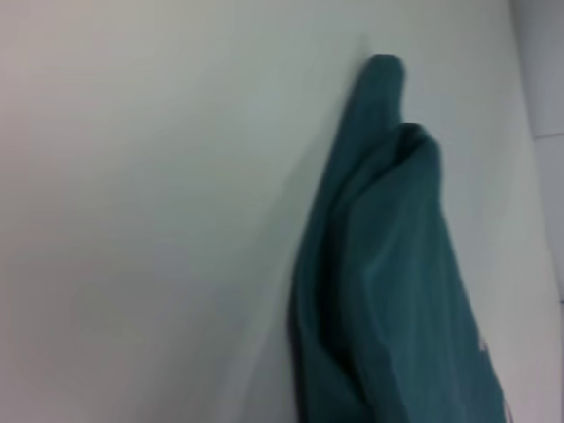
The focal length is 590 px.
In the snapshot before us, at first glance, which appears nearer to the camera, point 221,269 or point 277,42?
point 221,269

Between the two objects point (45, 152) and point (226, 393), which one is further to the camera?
point (226, 393)

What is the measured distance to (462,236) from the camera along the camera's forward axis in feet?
1.507

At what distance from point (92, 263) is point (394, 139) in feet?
0.615

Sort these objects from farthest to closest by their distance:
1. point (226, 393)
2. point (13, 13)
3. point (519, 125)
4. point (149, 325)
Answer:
1. point (519, 125)
2. point (226, 393)
3. point (149, 325)
4. point (13, 13)

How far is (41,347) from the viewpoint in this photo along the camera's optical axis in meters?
0.116

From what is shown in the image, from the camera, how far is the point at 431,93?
16.15 inches

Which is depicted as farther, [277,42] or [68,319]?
[277,42]

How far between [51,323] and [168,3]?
0.090 m

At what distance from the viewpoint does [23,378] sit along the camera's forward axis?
0.368ft

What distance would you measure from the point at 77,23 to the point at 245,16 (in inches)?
3.02

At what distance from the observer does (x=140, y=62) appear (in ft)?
0.484

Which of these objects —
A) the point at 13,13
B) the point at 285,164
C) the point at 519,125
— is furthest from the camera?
the point at 519,125

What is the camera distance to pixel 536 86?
891 mm

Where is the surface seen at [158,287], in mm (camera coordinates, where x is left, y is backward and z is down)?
(31, -147, 19)

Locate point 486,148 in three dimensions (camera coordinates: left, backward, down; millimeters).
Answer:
(-201, -589, -62)

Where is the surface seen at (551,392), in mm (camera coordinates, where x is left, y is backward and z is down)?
(-395, -888, 266)

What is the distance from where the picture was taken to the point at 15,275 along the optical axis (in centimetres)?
11.2

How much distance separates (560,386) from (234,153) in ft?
3.281

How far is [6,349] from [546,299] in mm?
964

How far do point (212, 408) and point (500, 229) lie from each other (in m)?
0.520

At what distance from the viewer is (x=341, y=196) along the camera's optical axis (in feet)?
0.799

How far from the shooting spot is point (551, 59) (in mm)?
859
